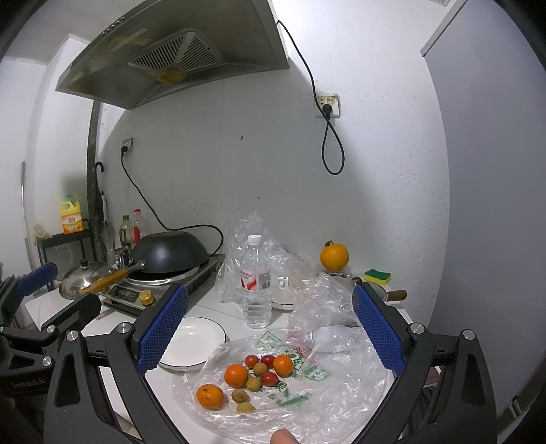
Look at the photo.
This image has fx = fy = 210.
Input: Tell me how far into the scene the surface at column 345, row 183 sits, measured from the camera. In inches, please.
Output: 27.6
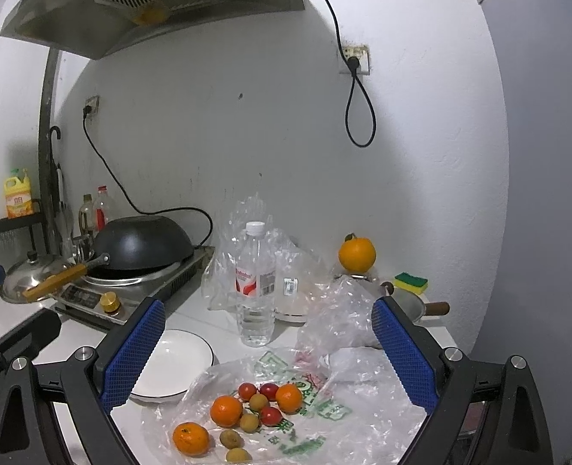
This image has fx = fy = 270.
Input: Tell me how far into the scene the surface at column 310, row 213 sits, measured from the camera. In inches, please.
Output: 29.0
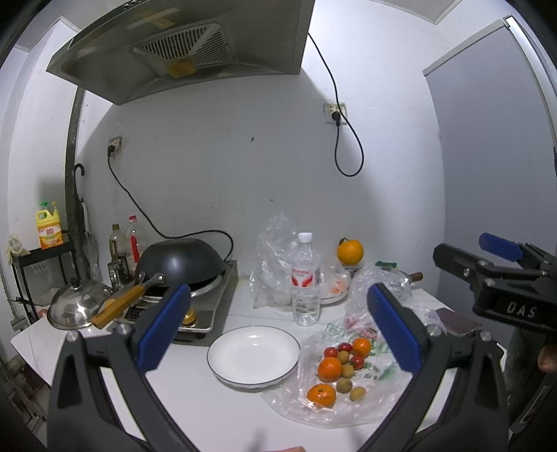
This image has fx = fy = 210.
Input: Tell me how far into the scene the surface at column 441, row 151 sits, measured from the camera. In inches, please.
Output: 29.7
